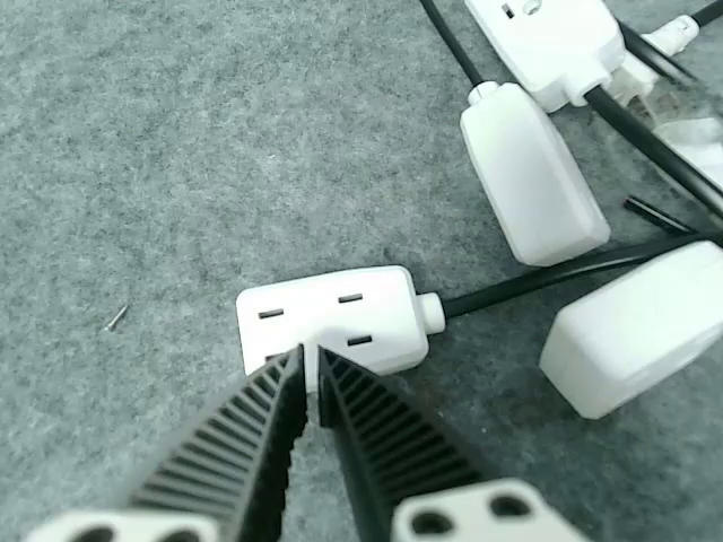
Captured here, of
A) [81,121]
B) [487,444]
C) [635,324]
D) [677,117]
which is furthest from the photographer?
[81,121]

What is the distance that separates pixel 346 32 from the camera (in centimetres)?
18.5

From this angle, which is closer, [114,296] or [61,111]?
[114,296]

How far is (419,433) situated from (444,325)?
58mm

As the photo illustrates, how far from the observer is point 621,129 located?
14.4cm

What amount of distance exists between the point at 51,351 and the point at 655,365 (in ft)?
0.565

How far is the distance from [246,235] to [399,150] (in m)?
0.058

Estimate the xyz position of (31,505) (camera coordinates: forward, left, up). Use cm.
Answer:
(15.0, 9.7, -6.9)

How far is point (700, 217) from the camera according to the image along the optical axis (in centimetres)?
15.4

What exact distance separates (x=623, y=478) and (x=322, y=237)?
10.9cm

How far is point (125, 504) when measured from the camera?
0.077m

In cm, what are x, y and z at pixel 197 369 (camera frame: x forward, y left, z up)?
(15.6, 5.0, -3.0)

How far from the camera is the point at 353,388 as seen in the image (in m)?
0.106

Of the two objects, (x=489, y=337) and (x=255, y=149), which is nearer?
(x=489, y=337)

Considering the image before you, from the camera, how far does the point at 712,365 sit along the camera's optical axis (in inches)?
5.61

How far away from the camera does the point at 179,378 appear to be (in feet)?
0.512

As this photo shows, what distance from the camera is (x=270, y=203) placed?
16.9 centimetres

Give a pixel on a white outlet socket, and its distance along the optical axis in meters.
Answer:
(333, 322), 0.136 meters
